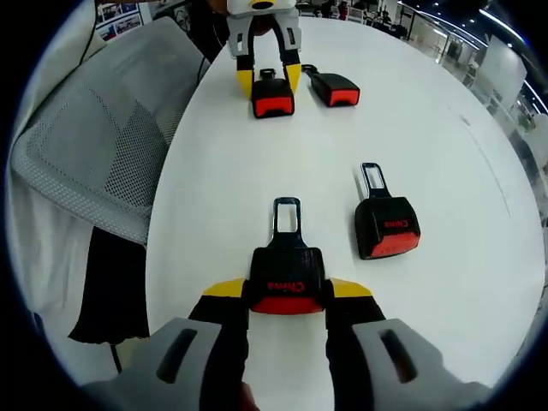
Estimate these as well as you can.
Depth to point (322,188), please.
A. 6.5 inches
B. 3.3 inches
A
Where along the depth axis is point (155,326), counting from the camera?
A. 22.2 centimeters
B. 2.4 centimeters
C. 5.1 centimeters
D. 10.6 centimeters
D
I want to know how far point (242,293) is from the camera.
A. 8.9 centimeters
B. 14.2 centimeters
A
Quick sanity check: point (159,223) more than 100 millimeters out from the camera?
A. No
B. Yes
B
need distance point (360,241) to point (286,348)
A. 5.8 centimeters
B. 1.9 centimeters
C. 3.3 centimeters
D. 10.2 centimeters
D
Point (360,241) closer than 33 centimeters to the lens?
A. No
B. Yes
B
